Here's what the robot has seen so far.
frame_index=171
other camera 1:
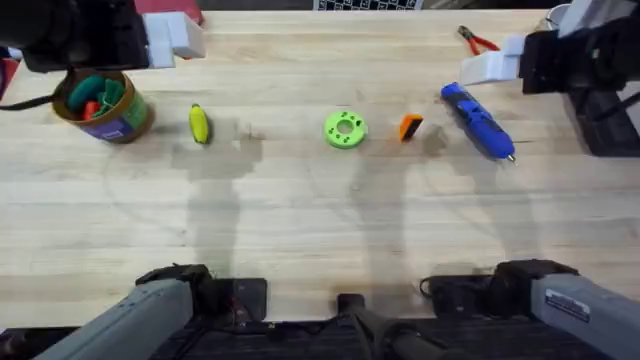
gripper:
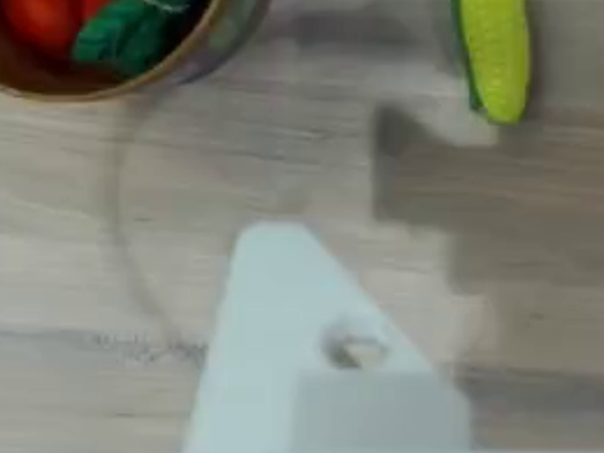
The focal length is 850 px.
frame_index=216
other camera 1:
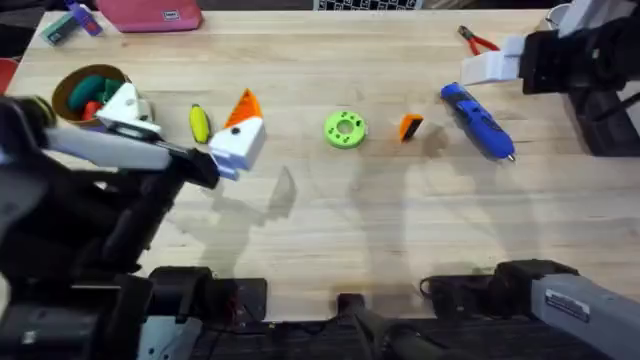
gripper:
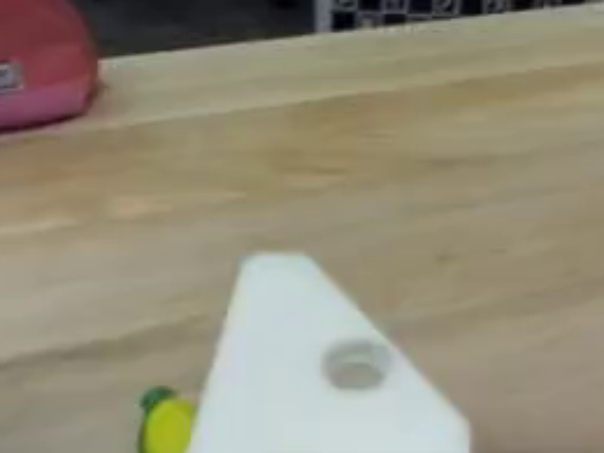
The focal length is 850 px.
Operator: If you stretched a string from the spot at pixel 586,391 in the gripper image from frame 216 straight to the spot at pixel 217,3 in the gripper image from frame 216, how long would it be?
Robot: about 225.5 cm
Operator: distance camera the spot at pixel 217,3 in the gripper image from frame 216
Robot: about 252.6 cm
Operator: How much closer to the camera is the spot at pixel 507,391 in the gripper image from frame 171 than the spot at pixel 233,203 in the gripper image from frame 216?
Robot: 12.2 cm
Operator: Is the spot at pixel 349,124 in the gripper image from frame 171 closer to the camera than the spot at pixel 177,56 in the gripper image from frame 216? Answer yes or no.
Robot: yes
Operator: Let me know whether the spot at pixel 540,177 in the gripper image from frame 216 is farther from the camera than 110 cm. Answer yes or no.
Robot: no
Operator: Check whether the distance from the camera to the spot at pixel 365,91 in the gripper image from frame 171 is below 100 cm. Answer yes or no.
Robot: yes
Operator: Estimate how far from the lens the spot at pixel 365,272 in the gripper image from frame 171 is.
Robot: about 44.3 cm
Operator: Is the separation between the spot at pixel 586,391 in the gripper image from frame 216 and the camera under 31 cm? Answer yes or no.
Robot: no
